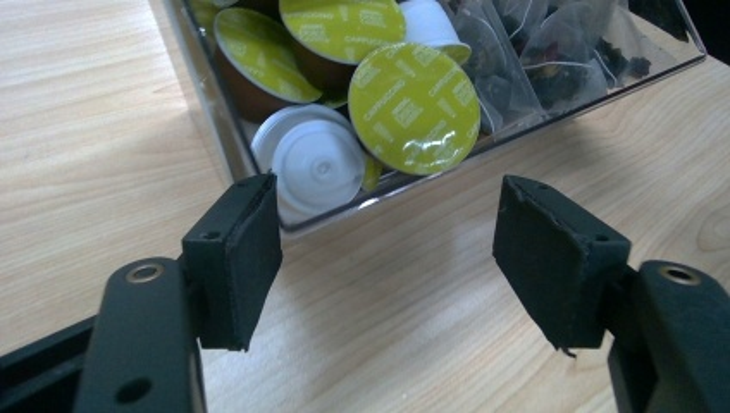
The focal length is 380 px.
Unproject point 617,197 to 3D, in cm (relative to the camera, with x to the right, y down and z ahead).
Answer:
(16.8, -0.7, 24.8)

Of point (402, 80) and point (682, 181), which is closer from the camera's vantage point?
point (402, 80)

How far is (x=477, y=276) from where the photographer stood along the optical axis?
0.205 m

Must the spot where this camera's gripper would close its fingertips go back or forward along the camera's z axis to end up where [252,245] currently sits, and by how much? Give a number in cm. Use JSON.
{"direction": "back", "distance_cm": 2.7}

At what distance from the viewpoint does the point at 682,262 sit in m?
0.223

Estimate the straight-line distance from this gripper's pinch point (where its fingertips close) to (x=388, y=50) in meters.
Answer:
0.069

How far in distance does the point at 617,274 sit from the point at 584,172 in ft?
0.709

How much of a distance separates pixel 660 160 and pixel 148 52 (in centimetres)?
39.6

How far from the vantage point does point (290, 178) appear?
0.141m

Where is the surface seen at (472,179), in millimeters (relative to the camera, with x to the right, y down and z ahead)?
(70, -18, 244)

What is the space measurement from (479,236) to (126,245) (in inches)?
7.67

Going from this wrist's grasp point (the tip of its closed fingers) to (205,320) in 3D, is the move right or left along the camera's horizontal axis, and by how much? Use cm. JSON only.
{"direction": "left", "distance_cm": 4.2}

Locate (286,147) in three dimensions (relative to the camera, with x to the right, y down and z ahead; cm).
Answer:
(-3.0, -2.3, 14.1)

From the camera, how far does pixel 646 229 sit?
9.24 inches

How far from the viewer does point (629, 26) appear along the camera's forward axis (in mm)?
227

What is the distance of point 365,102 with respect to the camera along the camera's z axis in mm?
136

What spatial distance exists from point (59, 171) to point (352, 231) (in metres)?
0.177

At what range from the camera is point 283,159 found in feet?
0.463

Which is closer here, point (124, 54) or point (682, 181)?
point (682, 181)

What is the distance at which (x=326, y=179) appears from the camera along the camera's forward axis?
143mm

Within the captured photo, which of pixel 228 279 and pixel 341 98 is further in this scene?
pixel 341 98

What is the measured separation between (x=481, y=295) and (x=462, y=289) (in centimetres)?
1.0

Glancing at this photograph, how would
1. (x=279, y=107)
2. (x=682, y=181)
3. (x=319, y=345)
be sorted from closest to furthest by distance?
(x=279, y=107), (x=319, y=345), (x=682, y=181)

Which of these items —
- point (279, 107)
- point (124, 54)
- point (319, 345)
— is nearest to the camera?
point (279, 107)

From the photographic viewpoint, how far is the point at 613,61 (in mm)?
225

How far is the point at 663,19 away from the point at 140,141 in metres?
0.325

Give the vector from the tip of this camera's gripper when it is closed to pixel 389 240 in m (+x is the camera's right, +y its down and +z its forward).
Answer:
(0.004, 0.017, 0.101)
